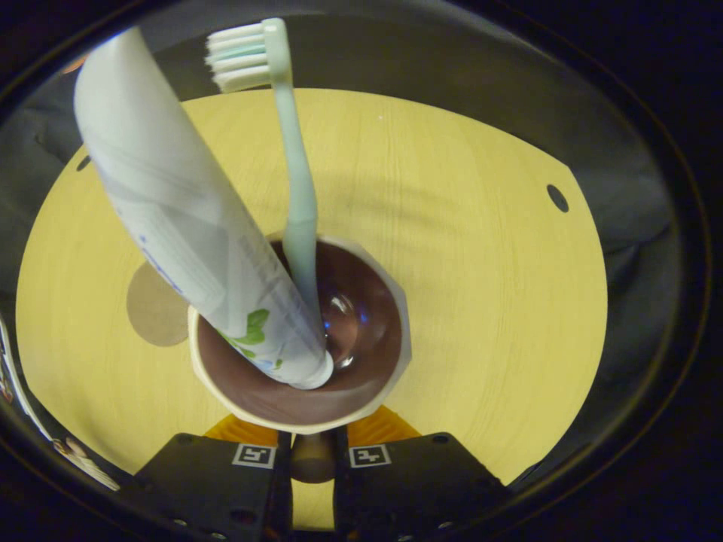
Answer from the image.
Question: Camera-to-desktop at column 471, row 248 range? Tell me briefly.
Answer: About 8.7 inches from the camera.

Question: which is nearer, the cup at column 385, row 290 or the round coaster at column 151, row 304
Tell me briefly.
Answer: The cup is in front.

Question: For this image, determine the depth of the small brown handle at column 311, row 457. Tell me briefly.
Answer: 2.4 inches or so.

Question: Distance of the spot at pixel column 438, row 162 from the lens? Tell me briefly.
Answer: Maybe 9.7 inches.

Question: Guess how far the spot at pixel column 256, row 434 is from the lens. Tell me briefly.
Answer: Maybe 2.7 inches.

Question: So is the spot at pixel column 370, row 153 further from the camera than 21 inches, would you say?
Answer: No

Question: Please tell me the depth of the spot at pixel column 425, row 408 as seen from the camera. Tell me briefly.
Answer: Approximately 6.9 inches.

